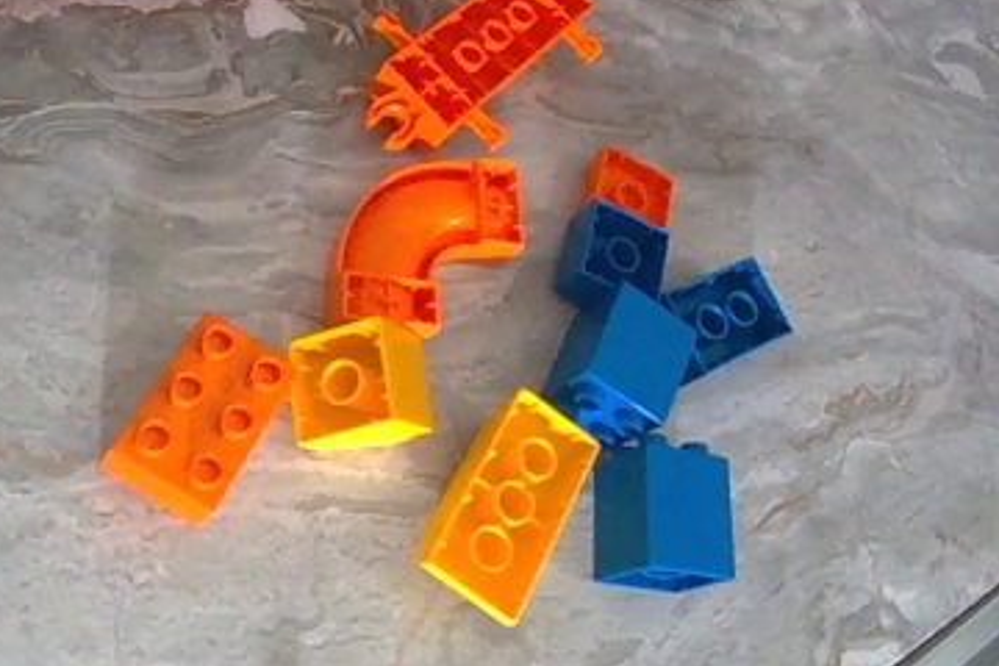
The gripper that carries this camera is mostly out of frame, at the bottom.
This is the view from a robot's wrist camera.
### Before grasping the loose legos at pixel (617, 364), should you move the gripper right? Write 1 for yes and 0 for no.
1

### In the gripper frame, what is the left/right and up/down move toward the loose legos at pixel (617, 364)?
It's 39 millimeters right and 115 millimeters down in the gripper's frame.

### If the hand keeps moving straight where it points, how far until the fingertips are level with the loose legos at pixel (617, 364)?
Something like 224 millimeters.

